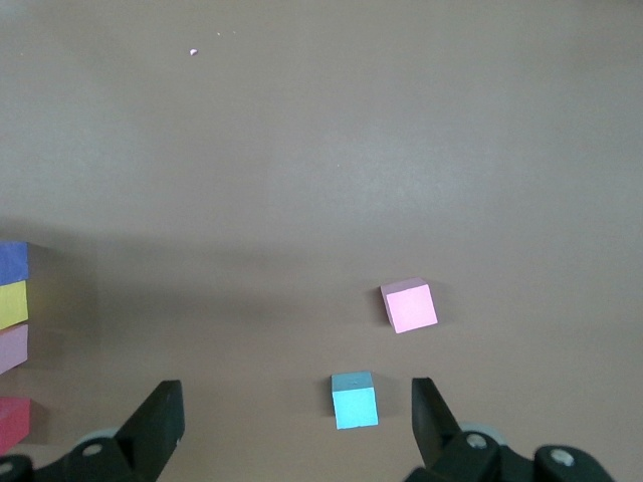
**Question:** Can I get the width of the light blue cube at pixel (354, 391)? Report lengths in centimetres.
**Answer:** approx. 6.1 centimetres

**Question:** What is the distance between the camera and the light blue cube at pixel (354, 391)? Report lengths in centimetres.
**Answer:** approx. 57.1 centimetres

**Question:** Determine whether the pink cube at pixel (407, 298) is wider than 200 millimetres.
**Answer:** no

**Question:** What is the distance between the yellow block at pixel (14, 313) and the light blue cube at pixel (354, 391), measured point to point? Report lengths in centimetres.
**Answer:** approx. 52.5 centimetres

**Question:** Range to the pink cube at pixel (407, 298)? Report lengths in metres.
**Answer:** approx. 0.553 metres

